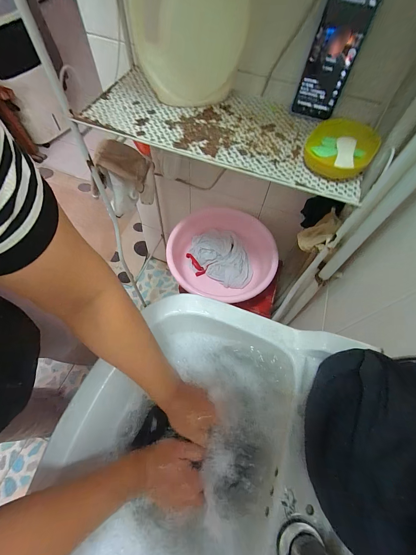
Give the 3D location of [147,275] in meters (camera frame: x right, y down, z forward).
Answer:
(-0.352, -0.012, 1.407)

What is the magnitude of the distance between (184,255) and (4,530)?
2.468 ft

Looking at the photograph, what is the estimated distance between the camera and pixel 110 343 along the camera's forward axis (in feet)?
0.963

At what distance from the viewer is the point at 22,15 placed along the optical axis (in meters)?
0.349

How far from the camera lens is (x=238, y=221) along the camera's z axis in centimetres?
88.8

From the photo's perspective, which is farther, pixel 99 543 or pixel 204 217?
pixel 204 217

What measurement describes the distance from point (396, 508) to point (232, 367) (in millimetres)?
236

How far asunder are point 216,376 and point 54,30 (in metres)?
0.951

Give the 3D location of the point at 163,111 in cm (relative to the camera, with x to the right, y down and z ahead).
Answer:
(-9.3, -34.6, 50.7)

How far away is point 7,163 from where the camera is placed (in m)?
0.153

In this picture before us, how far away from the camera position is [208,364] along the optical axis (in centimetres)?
40.9

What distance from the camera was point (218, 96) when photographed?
537mm

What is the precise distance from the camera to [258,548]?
0.292 metres

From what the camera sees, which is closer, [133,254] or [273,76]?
[273,76]

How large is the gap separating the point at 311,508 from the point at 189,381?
219mm

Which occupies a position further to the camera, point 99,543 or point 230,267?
point 230,267

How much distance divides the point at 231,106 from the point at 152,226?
0.729 m

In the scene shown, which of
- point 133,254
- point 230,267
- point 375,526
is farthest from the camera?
point 133,254

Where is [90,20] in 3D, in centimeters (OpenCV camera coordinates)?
(-30.0, -65.9, 62.4)

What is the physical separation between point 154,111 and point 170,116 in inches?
1.42

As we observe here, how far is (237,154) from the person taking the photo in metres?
0.442

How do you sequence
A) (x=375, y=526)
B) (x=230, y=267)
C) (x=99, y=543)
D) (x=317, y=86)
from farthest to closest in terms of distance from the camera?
(x=230, y=267)
(x=317, y=86)
(x=99, y=543)
(x=375, y=526)

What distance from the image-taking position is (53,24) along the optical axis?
0.635m
